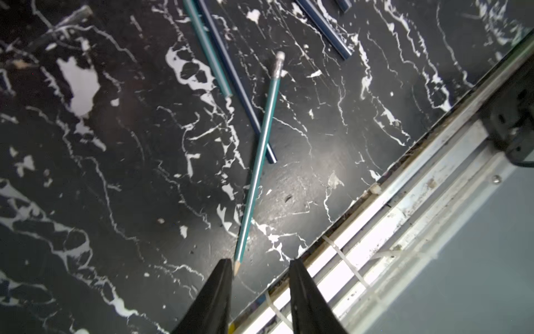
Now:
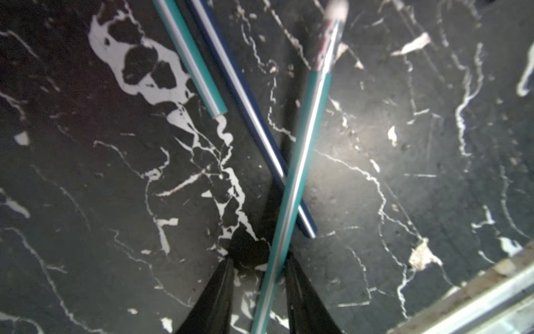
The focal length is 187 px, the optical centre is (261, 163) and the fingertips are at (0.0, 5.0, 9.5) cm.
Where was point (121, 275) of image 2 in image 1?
[157, 192]
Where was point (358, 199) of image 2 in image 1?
[298, 146]
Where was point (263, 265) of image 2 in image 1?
[248, 185]
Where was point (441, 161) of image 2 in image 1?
[334, 127]
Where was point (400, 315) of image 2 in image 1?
[327, 220]
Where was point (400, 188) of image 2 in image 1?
[317, 140]
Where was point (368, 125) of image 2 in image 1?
[299, 108]
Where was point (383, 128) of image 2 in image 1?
[306, 110]
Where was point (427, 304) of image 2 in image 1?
[341, 212]
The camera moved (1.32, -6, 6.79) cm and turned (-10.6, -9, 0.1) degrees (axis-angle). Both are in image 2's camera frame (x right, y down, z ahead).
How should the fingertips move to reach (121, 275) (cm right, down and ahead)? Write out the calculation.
Match in image 1: (157, 192)
Lens distortion: small
Corrected for the turn = (157, 192) rotated by (10.6, 9, -0.1) degrees = (194, 156)
Shift in y = 156 - 275 = -119 px
Pixels from centre = 156 - 163 = -7 px
Depth = (focal length * move down - pixels from centre * move ahead) / shift = (187 * (-6) - (-7) * 6.79) / (-119) = (-1122 - (-47.53)) / (-119) = -1074.47 / (-119) = 9.0 cm
Right of the camera ~ -6.7 cm
Down from the camera ~ 5.1 cm
Offset = (right, down, depth) - fingertips = (-6.7, 5.1, 9.0) - (0.0, 5.0, 9.5) = (-6.7, 0.1, -0.5) cm
Between the fingers? no
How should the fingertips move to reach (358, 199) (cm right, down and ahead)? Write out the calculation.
Match in image 1: (298, 146)
Lens distortion: small
Corrected for the turn = (298, 146) rotated by (10.6, 9, -0.1) degrees = (332, 108)
Shift in y = 108 - 199 = -91 px
Pixels from centre = 108 - 163 = -55 px
Depth = (focal length * move down - pixels from centre * move ahead) / shift = (187 * (-6) - (-55) * 6.79) / (-91) = (-1122 - (-373.45)) / (-91) = -748.55 / (-91) = 8.2 cm
Right of the camera = (x - centre x) * depth / focal length = (358 - 261) * 8.2 / 187 = 4.3 cm
Down from the camera = (y - centre y) * depth / focal length = (199 - 163) * 8.2 / 187 = 1.6 cm
Offset = (right, down, depth) - fingertips = (4.3, 1.6, 8.2) - (0.0, 5.0, 9.5) = (4.3, -3.4, -1.3) cm
Between the fingers? no
